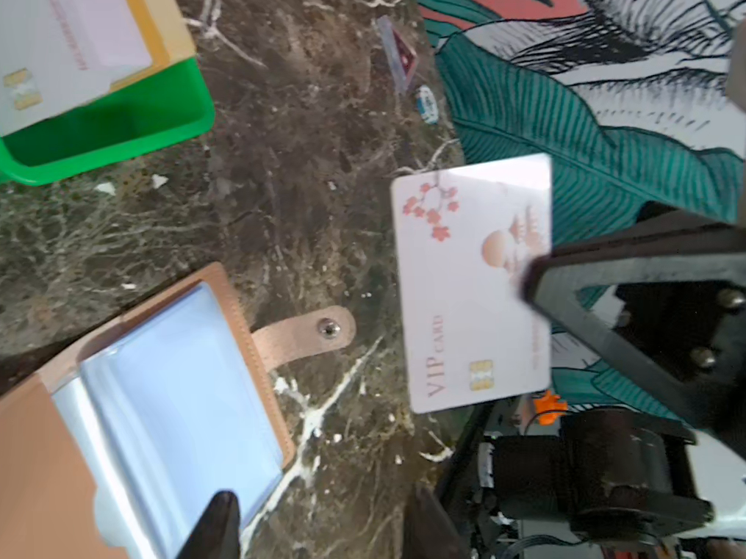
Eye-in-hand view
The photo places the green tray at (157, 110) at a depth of 22.2 centimetres.
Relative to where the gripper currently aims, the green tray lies 6.8 centimetres left and 3.4 centimetres up.
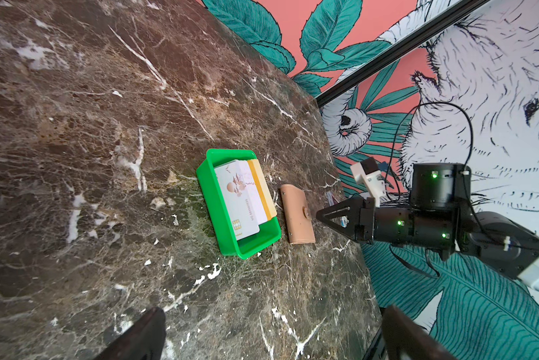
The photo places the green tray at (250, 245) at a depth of 29.8 centimetres.
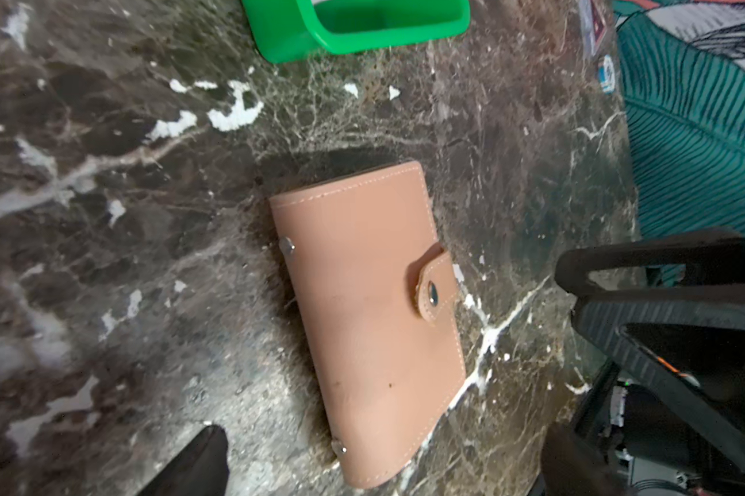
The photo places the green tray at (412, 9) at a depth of 18.0 centimetres.
